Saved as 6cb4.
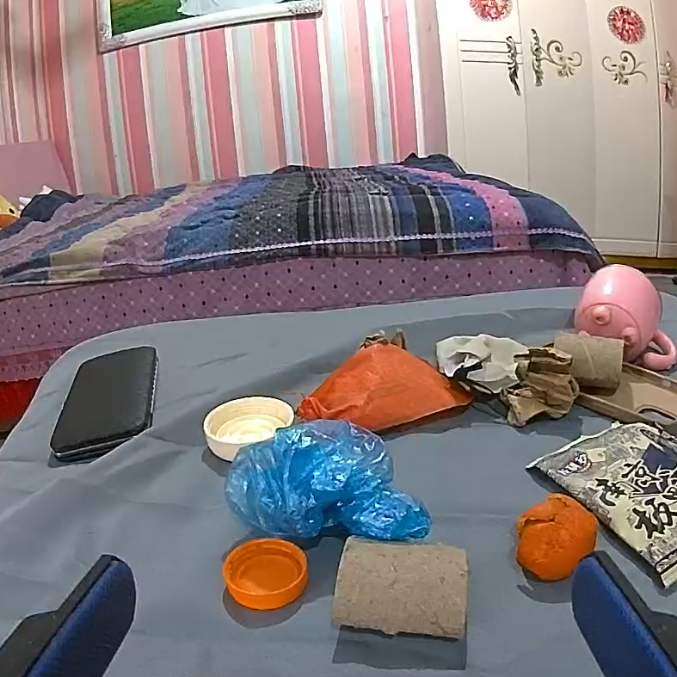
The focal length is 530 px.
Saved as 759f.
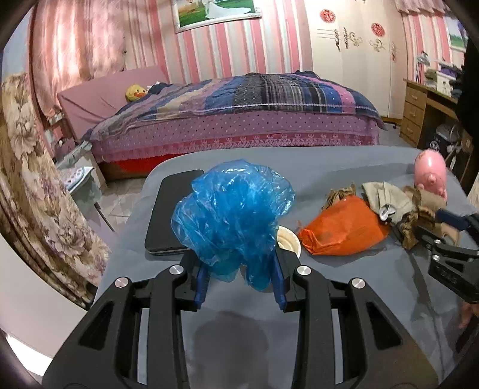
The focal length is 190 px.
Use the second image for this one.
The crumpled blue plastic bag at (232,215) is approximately 52 mm in width.
